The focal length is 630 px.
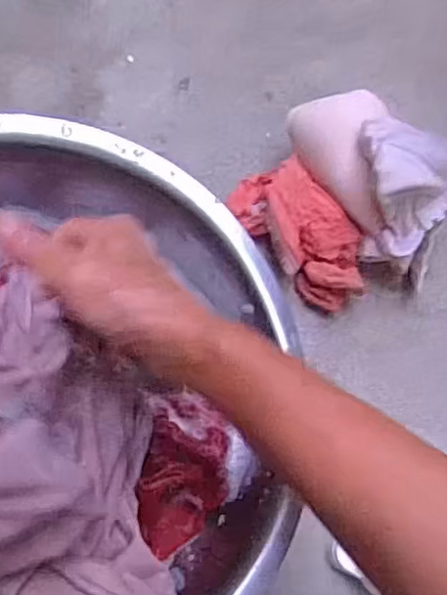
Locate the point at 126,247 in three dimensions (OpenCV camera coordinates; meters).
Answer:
(-0.050, -0.025, 0.323)

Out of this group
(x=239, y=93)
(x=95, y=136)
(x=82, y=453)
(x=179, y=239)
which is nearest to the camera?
(x=82, y=453)

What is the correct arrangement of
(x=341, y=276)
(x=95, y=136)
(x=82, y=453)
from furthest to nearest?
1. (x=341, y=276)
2. (x=95, y=136)
3. (x=82, y=453)

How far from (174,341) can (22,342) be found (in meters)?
0.07

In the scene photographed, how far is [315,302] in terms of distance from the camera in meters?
0.52

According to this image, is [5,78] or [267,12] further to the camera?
[267,12]

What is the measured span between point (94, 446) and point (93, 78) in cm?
32.6

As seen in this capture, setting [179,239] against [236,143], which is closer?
[179,239]

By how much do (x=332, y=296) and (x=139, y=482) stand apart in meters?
0.22

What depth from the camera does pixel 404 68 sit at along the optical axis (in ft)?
2.05

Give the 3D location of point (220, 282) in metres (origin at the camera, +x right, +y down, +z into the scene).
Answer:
(-0.003, -0.009, 0.442)

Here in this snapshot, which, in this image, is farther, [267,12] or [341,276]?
[267,12]

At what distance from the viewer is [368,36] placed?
630 millimetres

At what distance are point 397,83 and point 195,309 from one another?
0.42m

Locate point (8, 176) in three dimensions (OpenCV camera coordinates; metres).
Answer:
(-0.155, -0.086, 0.455)

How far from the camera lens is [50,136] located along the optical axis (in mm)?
406

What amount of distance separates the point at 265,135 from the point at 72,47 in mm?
178

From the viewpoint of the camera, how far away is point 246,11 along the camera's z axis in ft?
1.96

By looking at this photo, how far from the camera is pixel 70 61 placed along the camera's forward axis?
0.55m

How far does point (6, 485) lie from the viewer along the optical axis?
0.27m

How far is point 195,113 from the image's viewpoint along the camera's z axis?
561mm

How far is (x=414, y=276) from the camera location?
539 mm

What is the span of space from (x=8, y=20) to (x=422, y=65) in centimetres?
37.6
